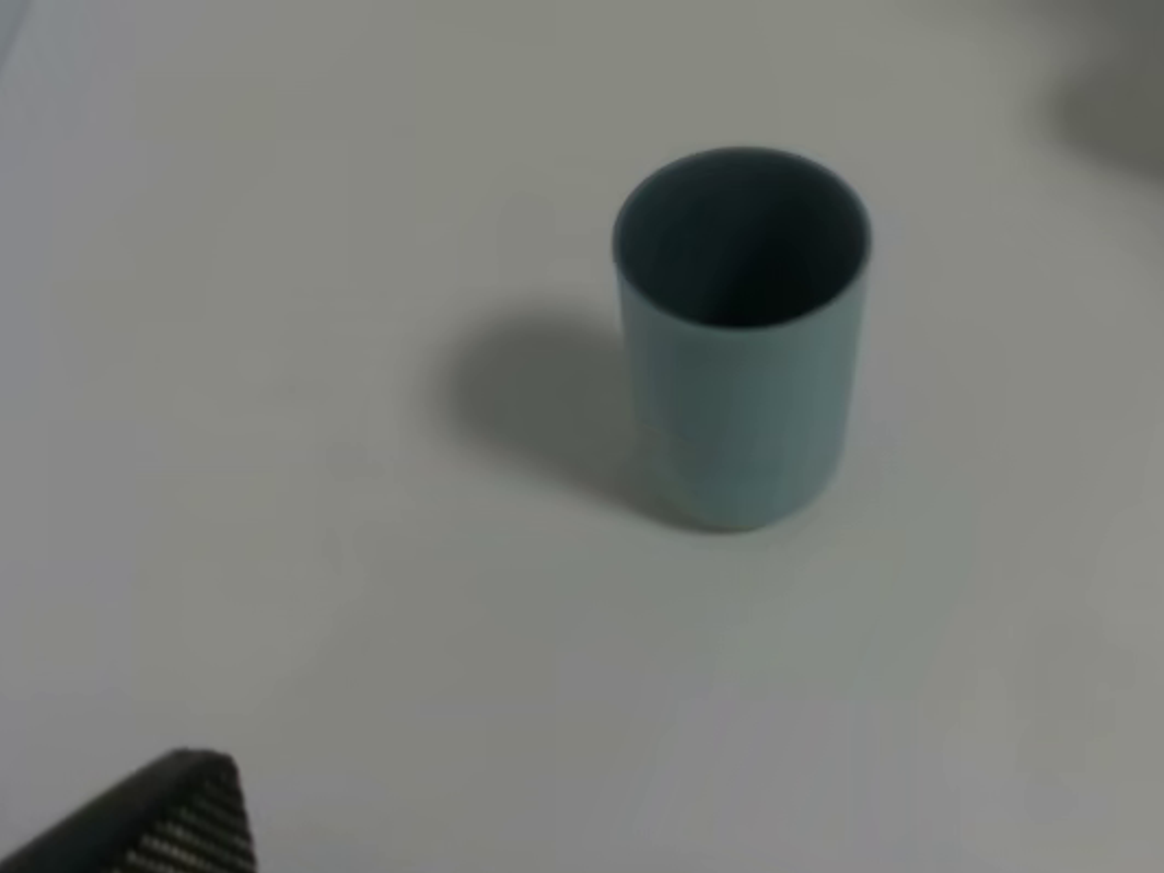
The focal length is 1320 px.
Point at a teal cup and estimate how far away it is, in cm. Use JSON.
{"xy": [742, 246], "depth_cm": 35.2}
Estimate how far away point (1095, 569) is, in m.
0.38
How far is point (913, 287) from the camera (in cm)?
43.8
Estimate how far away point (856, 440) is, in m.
0.40
